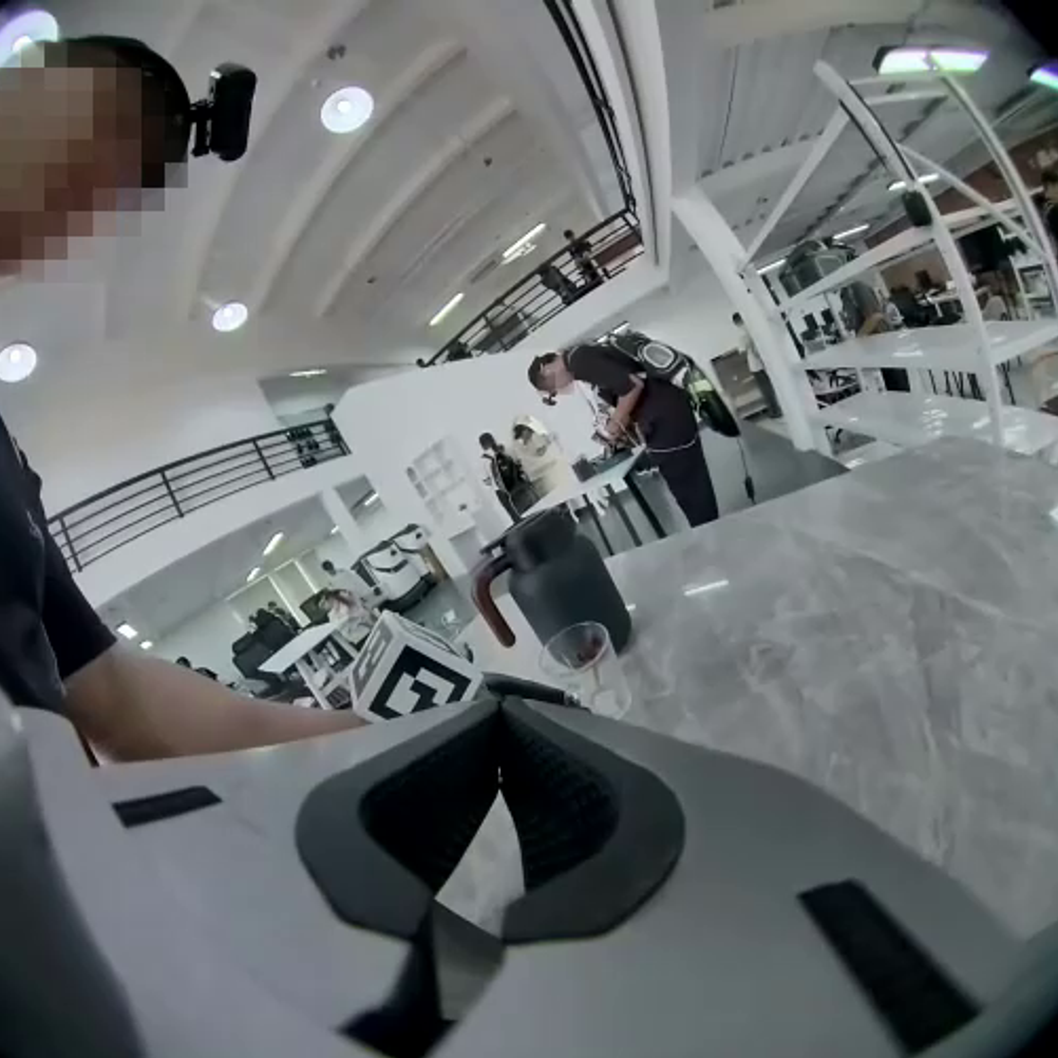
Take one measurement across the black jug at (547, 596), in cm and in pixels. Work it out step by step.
Physical size ≈ 16.4 cm
Opposite edges: (489, 626), (604, 568)
Size in pixels = √((604 - 489)² + (626 - 568)²) = 129 px
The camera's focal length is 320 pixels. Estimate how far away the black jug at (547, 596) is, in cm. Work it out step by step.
Depth = focal length × physical size / size in pixels = 320 × 16.4 / 129 = 40.7 cm
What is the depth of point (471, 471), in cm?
436.0
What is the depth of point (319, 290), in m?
4.651
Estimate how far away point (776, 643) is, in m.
0.273
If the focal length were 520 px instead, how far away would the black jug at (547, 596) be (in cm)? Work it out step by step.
Depth = focal length × physical size / size in pixels = 520 × 16.4 / 129 = 66.1 cm
